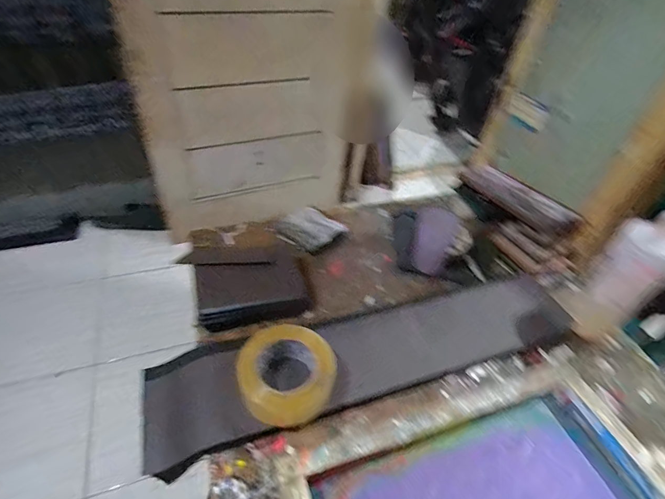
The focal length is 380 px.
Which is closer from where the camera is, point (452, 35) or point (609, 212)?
point (609, 212)

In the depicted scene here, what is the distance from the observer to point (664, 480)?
46.1 cm

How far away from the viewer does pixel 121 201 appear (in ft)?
4.729

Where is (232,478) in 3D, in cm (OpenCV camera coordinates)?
(-12.3, 28.2, 46.1)

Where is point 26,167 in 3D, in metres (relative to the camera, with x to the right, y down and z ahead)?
(-0.918, -0.246, 1.144)

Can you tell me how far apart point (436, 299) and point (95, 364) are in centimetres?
102.0

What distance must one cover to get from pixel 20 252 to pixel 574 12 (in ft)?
5.365

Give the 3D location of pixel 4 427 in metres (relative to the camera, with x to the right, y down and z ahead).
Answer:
(-0.845, 0.458, 0.965)

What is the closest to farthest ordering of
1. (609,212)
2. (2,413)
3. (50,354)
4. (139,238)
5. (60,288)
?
1. (609,212)
2. (2,413)
3. (50,354)
4. (60,288)
5. (139,238)

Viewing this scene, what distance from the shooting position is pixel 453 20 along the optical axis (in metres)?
2.237

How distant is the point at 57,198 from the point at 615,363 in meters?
1.594

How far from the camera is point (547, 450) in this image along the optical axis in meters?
0.514

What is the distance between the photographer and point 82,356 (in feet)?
3.663

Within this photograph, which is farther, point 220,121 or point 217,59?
point 220,121

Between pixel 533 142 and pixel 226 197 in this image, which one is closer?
pixel 533 142

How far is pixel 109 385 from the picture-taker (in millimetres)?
1080

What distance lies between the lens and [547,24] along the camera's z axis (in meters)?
0.721

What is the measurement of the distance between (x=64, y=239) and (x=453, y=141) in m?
2.255

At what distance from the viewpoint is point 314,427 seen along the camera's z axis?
0.503m

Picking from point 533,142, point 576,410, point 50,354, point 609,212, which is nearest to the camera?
point 576,410

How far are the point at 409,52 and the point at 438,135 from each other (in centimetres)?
56.7

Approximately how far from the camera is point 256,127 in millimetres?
1387

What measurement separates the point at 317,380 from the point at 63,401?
0.941 meters
